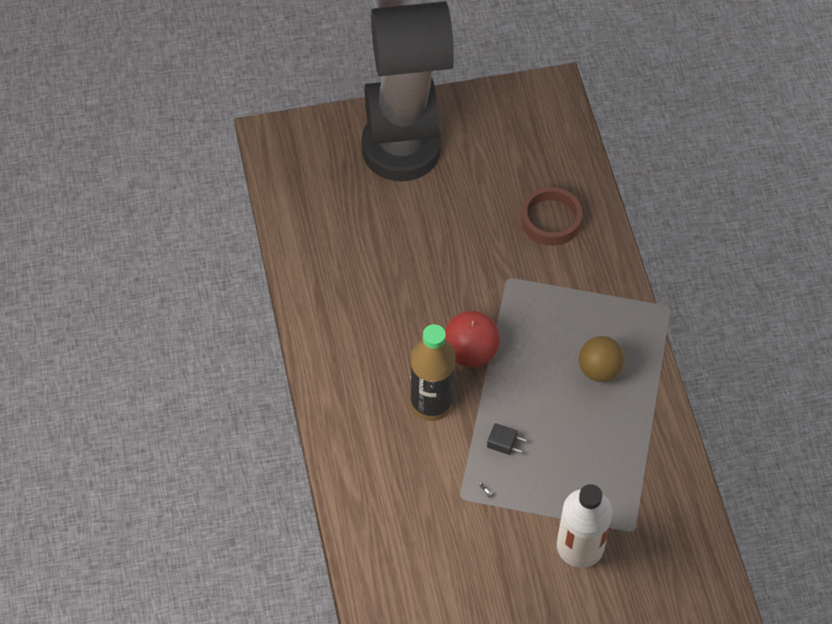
Give the depth of the plug near (503, 439) relative to the camera.
Options: 265 cm | 509 cm

265 cm

How much is the distance from the point at (402, 111) to the bottle near (584, 526)?
Options: 68 cm | 117 cm

68 cm

I'm wondering how far the plug near (503, 439) is from the point at (476, 340).
Options: 7 cm | 15 cm | 69 cm | 32 cm

15 cm

What depth would a depth sensor at the camera report for the bottle near (584, 526)?
Options: 120 cm | 172 cm | 83 cm | 248 cm

248 cm

Find the depth of the point at (405, 44).
Options: 445 cm | 142 cm | 252 cm

252 cm

How far from the camera would you say the point at (391, 277) is?
Options: 282 cm | 156 cm

282 cm

So how far away from us is the point at (355, 593) in this picture?
Options: 255 cm | 395 cm | 613 cm

255 cm

